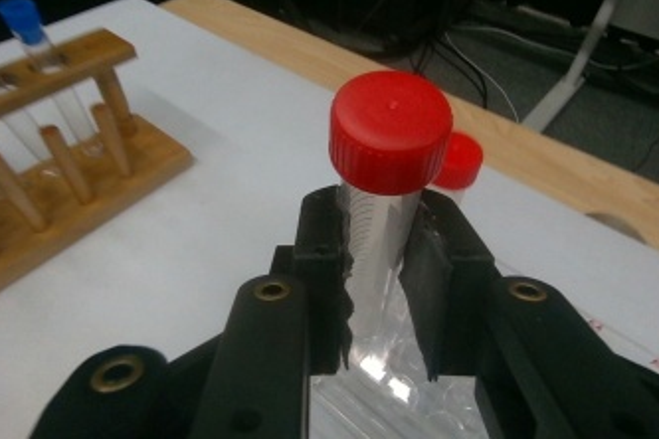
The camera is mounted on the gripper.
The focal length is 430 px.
Q1. camera to the red cap at (392, 113) distance pls
(A) 6.0 centimetres (B) 12.1 centimetres (C) 3.0 centimetres (D) 24.5 centimetres
A1. (A)

Q2. How wide is the red cap at (392, 113), so I know how far to open the claw? Measure in centimetres.
A2. 1.6 centimetres

